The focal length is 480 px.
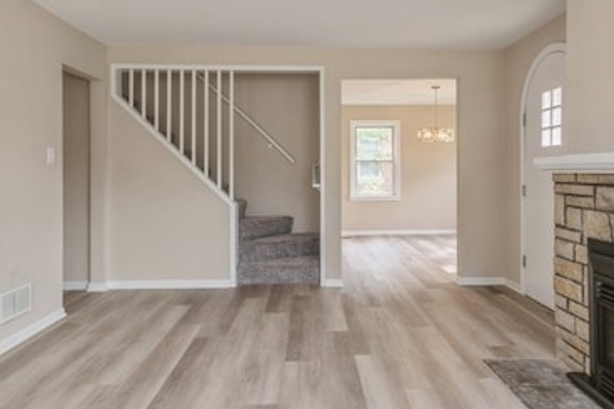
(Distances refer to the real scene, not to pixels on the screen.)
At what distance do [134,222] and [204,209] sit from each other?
732mm

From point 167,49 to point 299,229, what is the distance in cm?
259

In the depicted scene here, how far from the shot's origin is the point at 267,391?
108 inches

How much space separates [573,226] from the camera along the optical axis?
290 centimetres

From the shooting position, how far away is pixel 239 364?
3.12 meters

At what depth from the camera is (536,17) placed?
390 centimetres

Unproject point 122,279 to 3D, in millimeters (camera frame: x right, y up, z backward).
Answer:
(-1904, -764, -5063)

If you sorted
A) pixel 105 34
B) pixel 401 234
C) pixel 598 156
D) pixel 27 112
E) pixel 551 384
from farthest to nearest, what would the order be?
1. pixel 401 234
2. pixel 105 34
3. pixel 27 112
4. pixel 551 384
5. pixel 598 156

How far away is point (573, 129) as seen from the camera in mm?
3031

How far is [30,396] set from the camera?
2727 millimetres

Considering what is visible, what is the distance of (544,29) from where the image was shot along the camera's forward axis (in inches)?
162

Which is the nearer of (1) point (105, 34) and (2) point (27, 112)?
(2) point (27, 112)

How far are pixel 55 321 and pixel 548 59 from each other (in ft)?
15.5

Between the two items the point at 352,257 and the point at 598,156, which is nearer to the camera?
the point at 598,156

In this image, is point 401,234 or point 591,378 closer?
point 591,378

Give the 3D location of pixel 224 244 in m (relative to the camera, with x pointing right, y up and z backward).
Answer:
(-0.86, -0.41, -5.05)

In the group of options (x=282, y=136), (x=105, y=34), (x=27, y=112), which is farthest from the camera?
(x=282, y=136)

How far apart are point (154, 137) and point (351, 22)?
2324 millimetres

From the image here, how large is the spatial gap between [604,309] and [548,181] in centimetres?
187

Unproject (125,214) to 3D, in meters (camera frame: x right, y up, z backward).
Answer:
(-1.87, -0.09, -5.01)

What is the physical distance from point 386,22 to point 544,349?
2830mm

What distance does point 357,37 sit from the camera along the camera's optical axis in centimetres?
454

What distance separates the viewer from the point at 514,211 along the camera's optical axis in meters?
4.85
